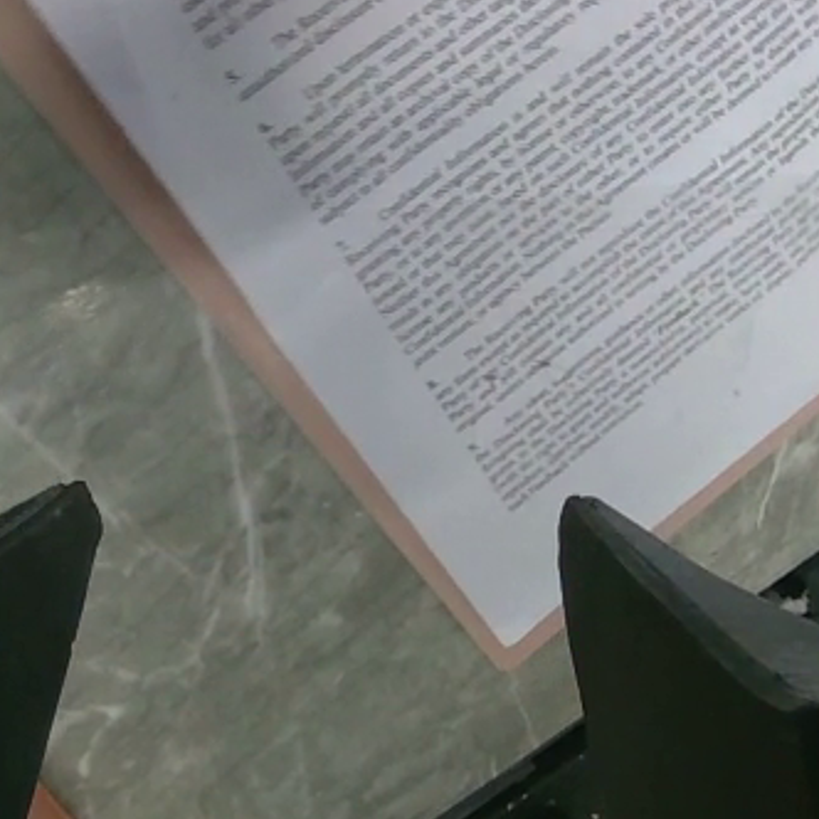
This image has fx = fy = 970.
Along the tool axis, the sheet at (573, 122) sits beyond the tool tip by 12.8 centimeters.
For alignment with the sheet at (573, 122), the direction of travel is right.
